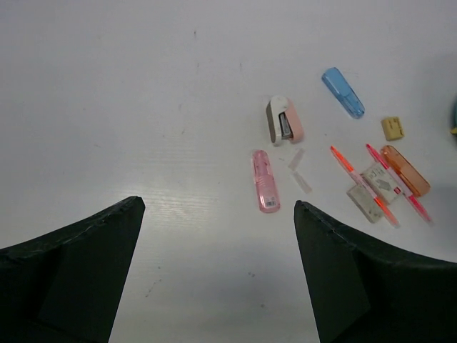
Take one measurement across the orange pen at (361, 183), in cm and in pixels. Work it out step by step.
Actual size ≈ 14.5 cm
Edge pixels: (330, 147), (399, 226)
Size in the image = √((399 − 330)² + (226 − 147)²) = 105 px
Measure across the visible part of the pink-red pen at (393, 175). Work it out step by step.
Actual size ≈ 14.3 cm
Edge pixels: (367, 143), (431, 223)
Size in the image = √((431 − 367)² + (223 − 143)²) = 102 px
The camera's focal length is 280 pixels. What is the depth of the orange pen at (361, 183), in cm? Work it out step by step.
Depth = focal length × actual size ÷ size in the image = 280 × 14.5 ÷ 105 = 38.7 cm
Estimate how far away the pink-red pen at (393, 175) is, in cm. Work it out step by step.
Depth = focal length × actual size ÷ size in the image = 280 × 14.3 ÷ 102 = 39.3 cm
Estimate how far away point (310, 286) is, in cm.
12.1
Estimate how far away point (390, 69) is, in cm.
43.9
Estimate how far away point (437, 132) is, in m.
0.422
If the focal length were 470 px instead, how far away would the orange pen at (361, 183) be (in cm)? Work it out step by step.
Depth = focal length × actual size ÷ size in the image = 470 × 14.5 ÷ 105 = 64.9 cm
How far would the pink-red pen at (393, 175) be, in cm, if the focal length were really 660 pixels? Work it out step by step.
Depth = focal length × actual size ÷ size in the image = 660 × 14.3 ÷ 102 = 92.5 cm
